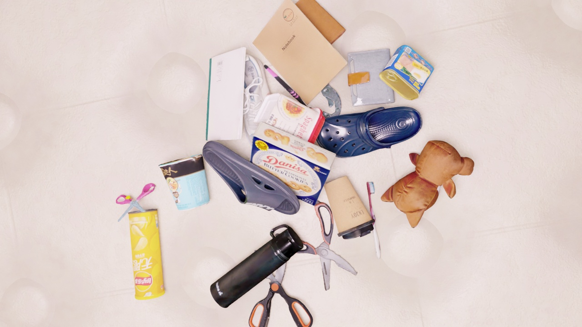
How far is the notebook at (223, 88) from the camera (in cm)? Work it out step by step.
Edges: (227, 51), (223, 140)
Physical span parallel to the image plane: about 21.0 cm
Apparent span = sqrt((227 - 223)^2 + (140 - 51)^2) = 89 px
Focal length: about 420 px
Depth = focal length * physical span / apparent span = 420 * 21.0 / 89 = 99.1 cm
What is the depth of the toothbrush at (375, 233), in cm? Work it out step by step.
Edges: (370, 181), (377, 256)
Physical span parallel to the image plane: about 18.3 cm
Apparent span = sqrt((377 - 370)^2 + (256 - 181)^2) = 75 px
Depth = focal length * physical span / apparent span = 420 * 18.3 / 75 = 102.5 cm
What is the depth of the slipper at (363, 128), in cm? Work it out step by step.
Edges: (317, 141), (421, 121)
Physical span parallel to the image plane: about 24.7 cm
Apparent span = sqrt((421 - 317)^2 + (141 - 121)^2) = 106 px
Depth = focal length * physical span / apparent span = 420 * 24.7 / 106 = 97.9 cm
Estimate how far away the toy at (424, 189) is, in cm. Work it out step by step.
Edges: (465, 156), (411, 227)
Physical span parallel to the image plane: about 20.3 cm
Apparent span = sqrt((465 - 411)^2 + (227 - 156)^2) = 89 px
Depth = focal length * physical span / apparent span = 420 * 20.3 / 89 = 95.8 cm
